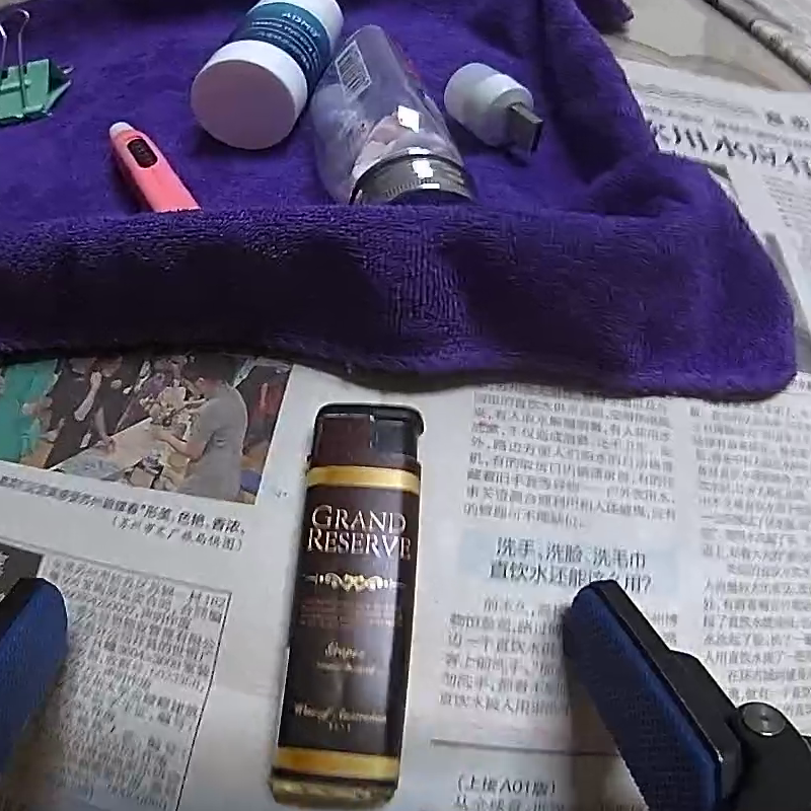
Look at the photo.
Give your best guess for how wide the brown lighter @ (x=342, y=722) is. roughly 0.022 meters
Which is nearer in depth, the pink pen @ (x=139, y=159) or the purple towel @ (x=600, y=265)? the purple towel
Looking at this photo, what's the depth of the brown lighter @ (x=342, y=722)? roughly 0.099 meters
